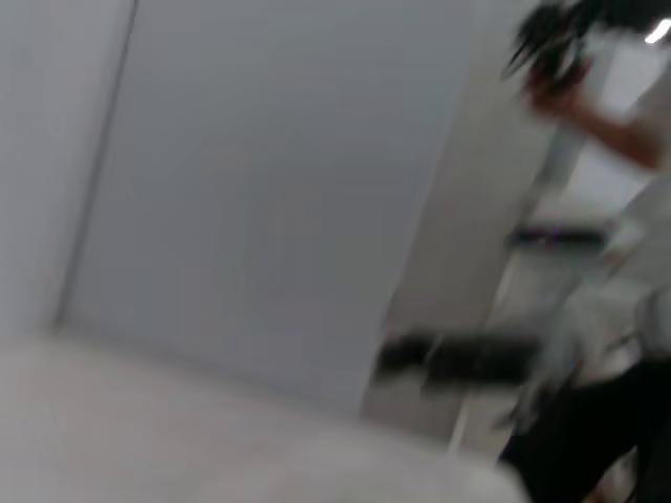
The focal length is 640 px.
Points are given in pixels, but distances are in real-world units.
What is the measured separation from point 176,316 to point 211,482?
280mm

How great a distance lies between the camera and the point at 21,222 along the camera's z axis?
0.660m

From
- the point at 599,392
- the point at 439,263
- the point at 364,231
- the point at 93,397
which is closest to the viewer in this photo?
the point at 93,397

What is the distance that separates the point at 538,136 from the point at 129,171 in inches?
50.33

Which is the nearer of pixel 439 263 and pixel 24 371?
pixel 24 371

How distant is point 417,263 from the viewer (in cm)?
180.6

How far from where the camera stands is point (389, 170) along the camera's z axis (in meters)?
0.761

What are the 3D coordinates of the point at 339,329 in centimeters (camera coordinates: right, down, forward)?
(1.3, 9.3, 78.8)

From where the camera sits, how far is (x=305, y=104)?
29.80 inches

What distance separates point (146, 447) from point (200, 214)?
298mm

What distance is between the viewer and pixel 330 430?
743 mm

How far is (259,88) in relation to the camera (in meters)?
0.758

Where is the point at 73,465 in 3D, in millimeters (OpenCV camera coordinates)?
(-208, 173, 526)

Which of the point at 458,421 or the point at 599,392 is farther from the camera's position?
the point at 458,421

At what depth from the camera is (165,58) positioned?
2.497ft

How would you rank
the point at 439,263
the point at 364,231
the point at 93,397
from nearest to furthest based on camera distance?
the point at 93,397 < the point at 364,231 < the point at 439,263

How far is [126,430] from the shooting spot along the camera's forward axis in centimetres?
60.9

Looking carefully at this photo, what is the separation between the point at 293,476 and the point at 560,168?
5.005 ft

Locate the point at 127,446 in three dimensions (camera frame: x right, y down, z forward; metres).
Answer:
(-0.181, 0.173, 0.578)

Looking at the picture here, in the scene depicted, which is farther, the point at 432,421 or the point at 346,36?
the point at 432,421

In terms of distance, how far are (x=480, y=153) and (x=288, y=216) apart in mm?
1106

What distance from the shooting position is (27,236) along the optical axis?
0.680 metres

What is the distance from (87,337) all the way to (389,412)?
124.4 cm
